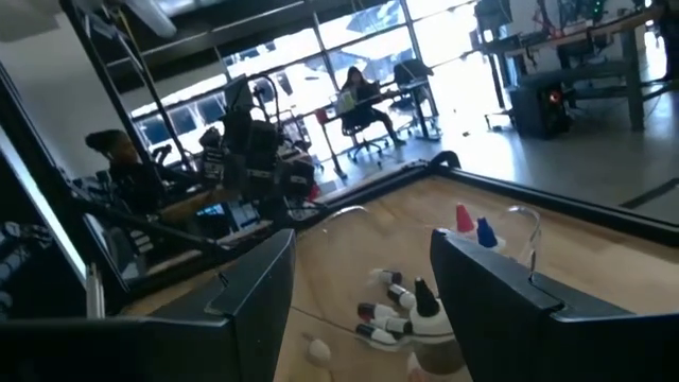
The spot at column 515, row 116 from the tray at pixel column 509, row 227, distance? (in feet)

11.1 feet

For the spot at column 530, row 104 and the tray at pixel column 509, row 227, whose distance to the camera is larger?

The spot at column 530, row 104

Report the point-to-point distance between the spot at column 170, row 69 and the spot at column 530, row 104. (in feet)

12.3 feet

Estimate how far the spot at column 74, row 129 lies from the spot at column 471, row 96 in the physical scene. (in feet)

13.4 feet

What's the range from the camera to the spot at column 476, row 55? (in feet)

12.3 feet

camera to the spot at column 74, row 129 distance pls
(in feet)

10.2 feet

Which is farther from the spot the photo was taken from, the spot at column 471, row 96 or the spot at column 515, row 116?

The spot at column 471, row 96

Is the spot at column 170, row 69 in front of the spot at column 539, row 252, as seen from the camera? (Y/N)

N

